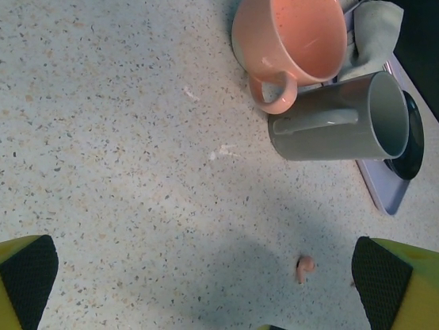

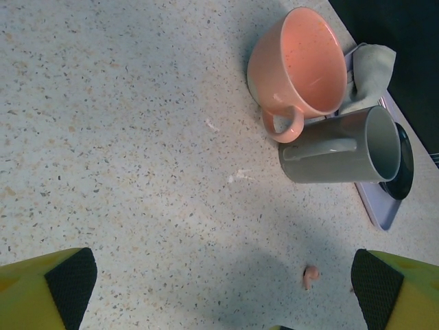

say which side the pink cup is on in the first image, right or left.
right
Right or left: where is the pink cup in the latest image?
right
